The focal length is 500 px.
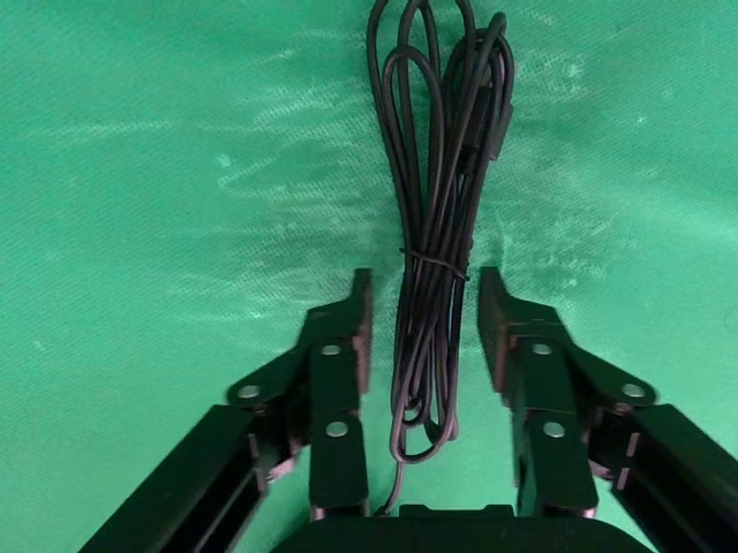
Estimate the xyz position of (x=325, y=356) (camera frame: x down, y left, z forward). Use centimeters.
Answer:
(1.9, 1.0, 12.2)

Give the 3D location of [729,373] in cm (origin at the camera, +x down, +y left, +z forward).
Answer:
(3.8, -14.2, 18.8)

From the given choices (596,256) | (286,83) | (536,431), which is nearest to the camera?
(536,431)

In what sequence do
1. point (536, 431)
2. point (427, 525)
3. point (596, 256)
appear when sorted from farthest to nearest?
point (596, 256), point (536, 431), point (427, 525)

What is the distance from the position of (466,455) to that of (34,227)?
0.162 m

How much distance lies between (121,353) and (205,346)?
0.026 metres

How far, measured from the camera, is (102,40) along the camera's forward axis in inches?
5.36

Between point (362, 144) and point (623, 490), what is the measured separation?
11.3cm

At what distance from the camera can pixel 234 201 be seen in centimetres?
15.2

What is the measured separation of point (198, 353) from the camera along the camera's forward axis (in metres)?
0.166

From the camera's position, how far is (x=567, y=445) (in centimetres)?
9.3

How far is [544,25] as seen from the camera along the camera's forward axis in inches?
5.63

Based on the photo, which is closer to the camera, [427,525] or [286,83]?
[427,525]

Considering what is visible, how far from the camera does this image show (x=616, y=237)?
0.166m

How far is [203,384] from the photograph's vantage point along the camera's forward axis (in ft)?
0.557

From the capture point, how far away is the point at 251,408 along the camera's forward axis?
10.8 centimetres

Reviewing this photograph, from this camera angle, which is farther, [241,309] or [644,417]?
[241,309]

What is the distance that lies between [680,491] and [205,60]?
0.151 metres

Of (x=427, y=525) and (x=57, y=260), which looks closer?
(x=427, y=525)

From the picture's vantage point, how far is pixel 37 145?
14.3 centimetres

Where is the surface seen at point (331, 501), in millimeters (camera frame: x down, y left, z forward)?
(38, 6, 85)

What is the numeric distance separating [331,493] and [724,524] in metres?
0.066

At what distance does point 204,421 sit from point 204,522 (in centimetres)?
2.1
